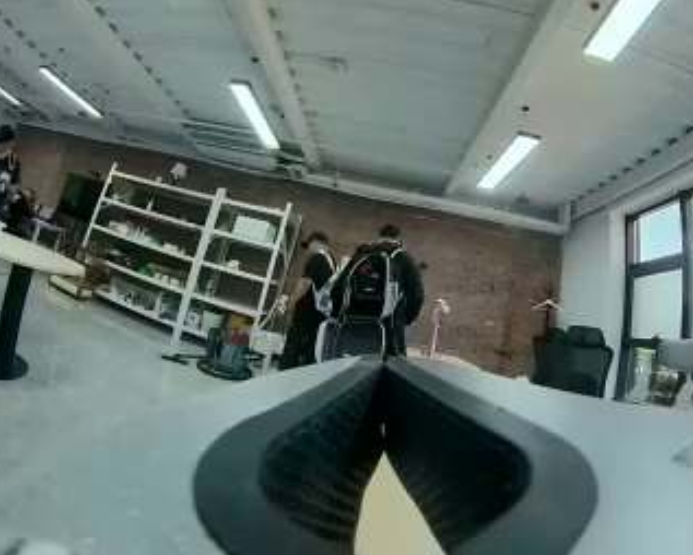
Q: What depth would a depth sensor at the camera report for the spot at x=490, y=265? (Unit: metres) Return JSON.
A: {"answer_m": 4.18}
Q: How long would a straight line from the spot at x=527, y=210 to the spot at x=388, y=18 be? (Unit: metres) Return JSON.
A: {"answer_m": 3.37}
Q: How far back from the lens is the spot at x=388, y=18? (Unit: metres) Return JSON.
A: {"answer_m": 1.71}
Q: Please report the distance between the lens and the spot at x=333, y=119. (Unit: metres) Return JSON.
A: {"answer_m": 3.20}
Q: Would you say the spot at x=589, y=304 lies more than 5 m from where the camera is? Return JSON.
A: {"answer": false}
